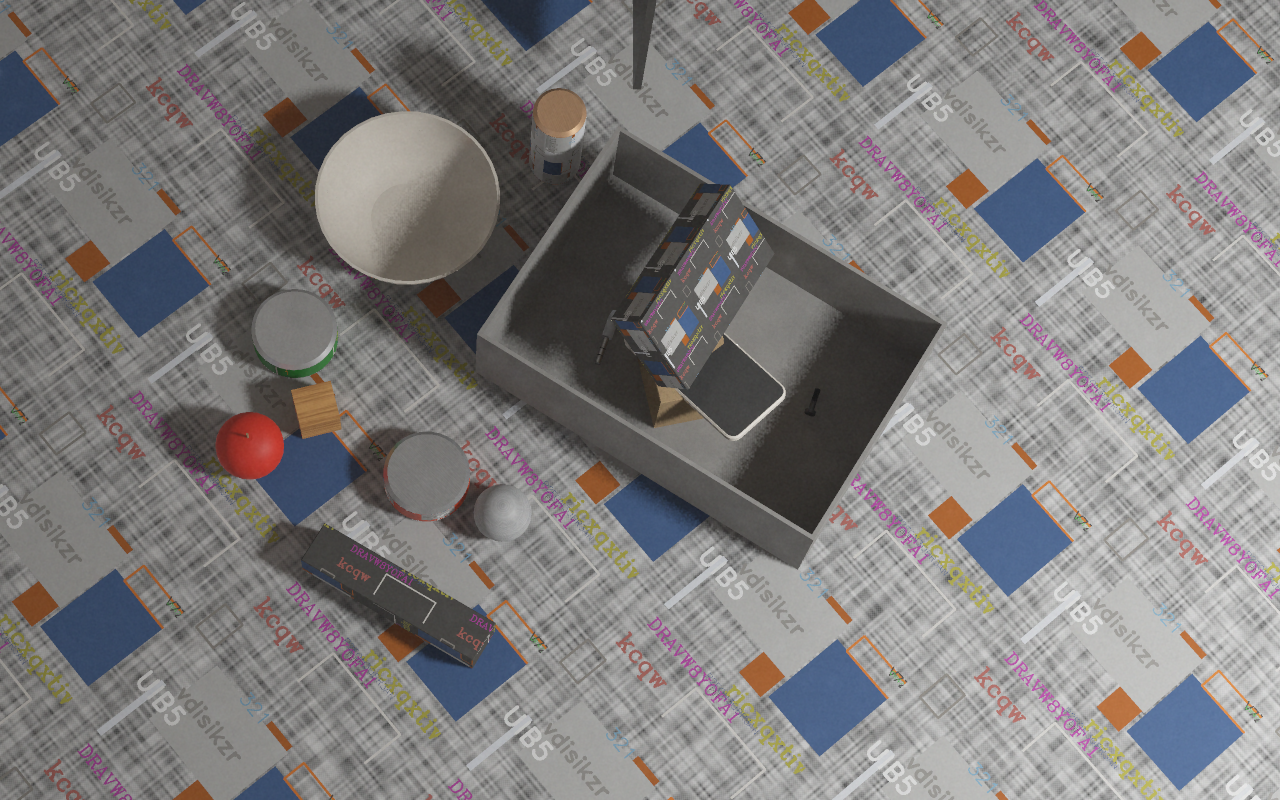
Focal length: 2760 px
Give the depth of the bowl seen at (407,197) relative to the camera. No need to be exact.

approximately 9 ft

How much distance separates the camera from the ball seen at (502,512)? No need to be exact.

approximately 9 ft

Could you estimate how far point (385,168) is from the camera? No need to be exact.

approximately 9 ft

